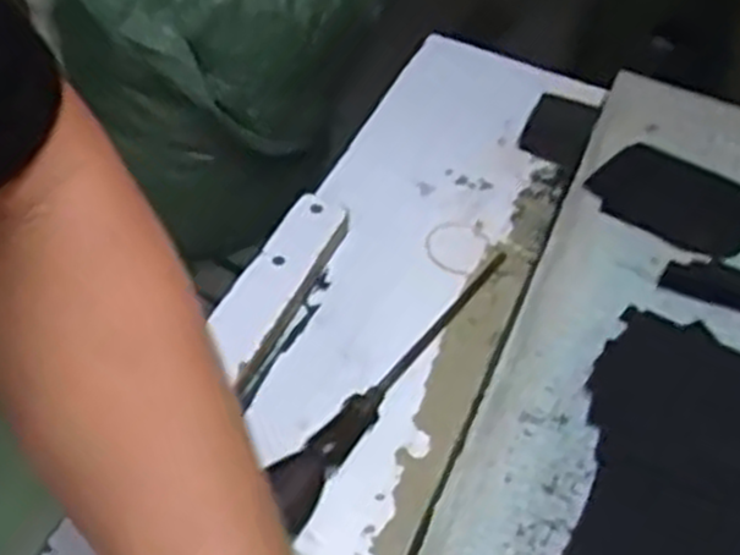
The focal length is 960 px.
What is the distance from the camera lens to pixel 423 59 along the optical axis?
823 mm

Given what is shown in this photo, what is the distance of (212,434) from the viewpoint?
1.109ft

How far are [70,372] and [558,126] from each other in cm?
52.6

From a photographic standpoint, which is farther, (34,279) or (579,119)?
(579,119)

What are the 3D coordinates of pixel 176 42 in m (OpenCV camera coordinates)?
(-0.273, -0.332, 1.358)

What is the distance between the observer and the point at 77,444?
0.340 meters

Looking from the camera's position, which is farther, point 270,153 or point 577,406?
point 270,153

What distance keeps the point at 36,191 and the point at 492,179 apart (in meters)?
0.446

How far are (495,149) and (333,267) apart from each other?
19.7cm

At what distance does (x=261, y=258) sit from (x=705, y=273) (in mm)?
282

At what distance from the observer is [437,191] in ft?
2.323

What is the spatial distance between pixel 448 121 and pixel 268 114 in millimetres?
754

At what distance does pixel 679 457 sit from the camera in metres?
0.520

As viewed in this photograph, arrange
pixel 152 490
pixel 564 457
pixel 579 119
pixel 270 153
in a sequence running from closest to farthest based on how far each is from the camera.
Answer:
1. pixel 152 490
2. pixel 564 457
3. pixel 579 119
4. pixel 270 153

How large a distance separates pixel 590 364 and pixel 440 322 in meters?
0.102

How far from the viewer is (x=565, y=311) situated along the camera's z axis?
1.915 feet

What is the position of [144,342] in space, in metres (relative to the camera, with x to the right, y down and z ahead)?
(-0.078, 0.023, 0.333)

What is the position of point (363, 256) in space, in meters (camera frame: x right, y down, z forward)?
(-0.004, -0.014, 0.647)

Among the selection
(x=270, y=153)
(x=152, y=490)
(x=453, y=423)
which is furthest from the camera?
(x=270, y=153)

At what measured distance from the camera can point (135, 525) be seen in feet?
1.083

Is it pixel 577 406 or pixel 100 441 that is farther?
pixel 577 406

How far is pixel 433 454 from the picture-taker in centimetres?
54.0

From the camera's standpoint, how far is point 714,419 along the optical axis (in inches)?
21.15
